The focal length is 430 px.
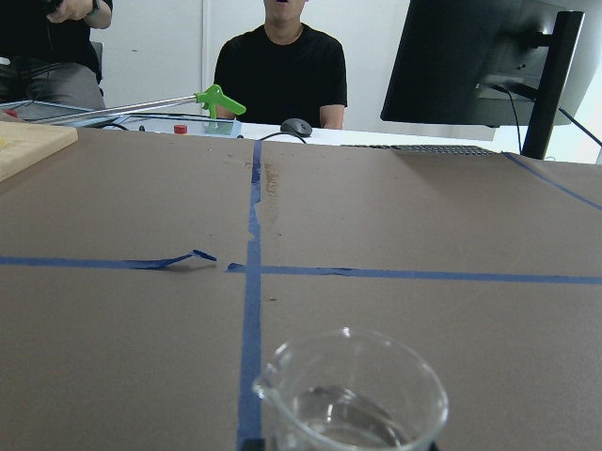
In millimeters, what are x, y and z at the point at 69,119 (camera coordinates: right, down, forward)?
(-503, -226, 939)

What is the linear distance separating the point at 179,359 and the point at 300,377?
6.1 cm

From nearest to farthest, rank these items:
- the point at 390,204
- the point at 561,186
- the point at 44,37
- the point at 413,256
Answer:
the point at 413,256 < the point at 390,204 < the point at 561,186 < the point at 44,37

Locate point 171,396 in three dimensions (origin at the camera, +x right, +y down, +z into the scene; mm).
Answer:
(-57, 76, 190)

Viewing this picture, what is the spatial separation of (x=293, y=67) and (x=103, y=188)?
1.224 metres

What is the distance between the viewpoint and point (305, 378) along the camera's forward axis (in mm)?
200

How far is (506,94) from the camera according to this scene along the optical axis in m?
0.810

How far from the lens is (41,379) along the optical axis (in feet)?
0.630

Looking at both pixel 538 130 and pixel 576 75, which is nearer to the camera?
pixel 538 130

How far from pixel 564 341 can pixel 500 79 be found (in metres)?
0.655

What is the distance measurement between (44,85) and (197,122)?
0.683 meters

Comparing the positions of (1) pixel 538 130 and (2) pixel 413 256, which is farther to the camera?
(1) pixel 538 130

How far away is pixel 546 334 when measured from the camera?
0.262m

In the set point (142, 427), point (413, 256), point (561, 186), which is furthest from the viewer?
point (561, 186)

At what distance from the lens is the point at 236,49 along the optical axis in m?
1.527

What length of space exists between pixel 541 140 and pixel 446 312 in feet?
2.079

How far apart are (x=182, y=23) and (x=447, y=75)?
1.966 meters

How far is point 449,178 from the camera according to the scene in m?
0.570

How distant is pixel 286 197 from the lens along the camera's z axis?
0.442 m

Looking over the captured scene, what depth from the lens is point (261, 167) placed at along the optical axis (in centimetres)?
53.3

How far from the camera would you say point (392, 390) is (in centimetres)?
20.0

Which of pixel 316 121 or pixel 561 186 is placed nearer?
pixel 561 186

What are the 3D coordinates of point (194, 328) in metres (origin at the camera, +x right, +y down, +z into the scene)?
(-0.058, 0.057, 0.236)
